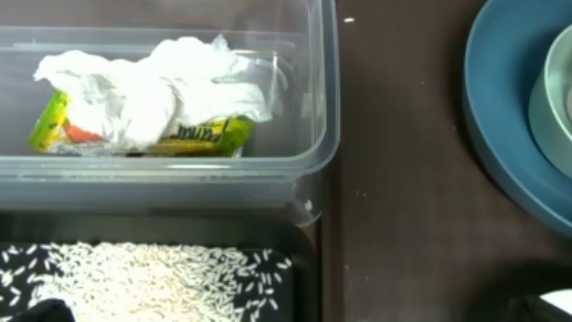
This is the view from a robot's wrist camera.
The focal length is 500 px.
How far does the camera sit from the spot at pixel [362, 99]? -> The distance from the camera to the spot at pixel [362, 99] is 34.2 centimetres.
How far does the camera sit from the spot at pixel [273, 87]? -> The distance from the camera to the spot at pixel [273, 87] is 32.7 centimetres.
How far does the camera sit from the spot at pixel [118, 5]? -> The distance from the camera to the spot at pixel [118, 5] is 31.5 centimetres.
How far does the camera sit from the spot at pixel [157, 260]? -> The distance from the camera to the spot at pixel [157, 260] is 29.5 centimetres.
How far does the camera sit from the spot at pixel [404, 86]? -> The distance from the camera to the spot at pixel [404, 86] is 34.9 centimetres.
